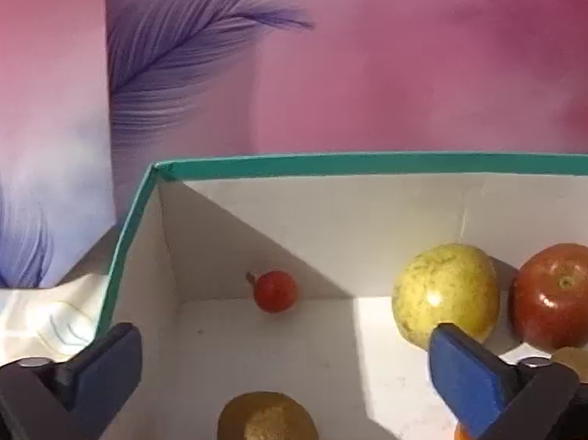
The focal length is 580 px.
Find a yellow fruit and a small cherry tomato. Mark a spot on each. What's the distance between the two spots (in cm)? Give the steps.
Yellow fruit: at (448, 296), depth ≈ 29.7 cm
Small cherry tomato: at (276, 289), depth ≈ 34.7 cm
Offset in the image plane ≈ 9.2 cm
Depth offset = 34.7 - 29.7 = 5.0 cm
Straight-line distance = √(offset in the image plane² + depth offset²) = √(9.2² + 5.0²) = 10.5 cm
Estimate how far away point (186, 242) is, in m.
0.34
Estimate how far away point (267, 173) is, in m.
0.31
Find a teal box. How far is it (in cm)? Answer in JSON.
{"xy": [438, 165], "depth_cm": 30.9}
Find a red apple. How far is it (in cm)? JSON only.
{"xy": [562, 306], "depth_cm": 30.2}
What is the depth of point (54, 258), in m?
0.37
